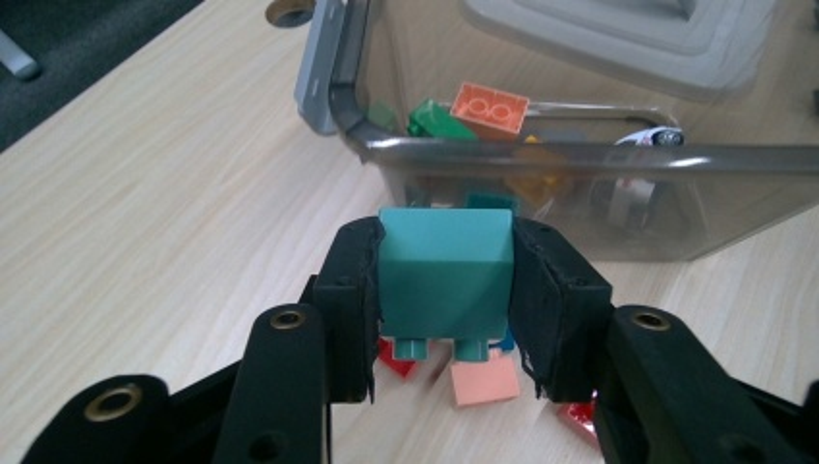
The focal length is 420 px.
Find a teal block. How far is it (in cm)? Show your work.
Pixel: (445, 271)
Endpoints: (445, 209), (445, 339)
Size in the image = 339 - 209 = 130 px
True size ≈ 3.4 cm
Distance from the camera = focal length · true size / size in the image = 420 · 3.4 / 130 = 11.0 cm
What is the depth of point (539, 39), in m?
0.341
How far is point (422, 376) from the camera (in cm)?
23.8
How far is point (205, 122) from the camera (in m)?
0.330
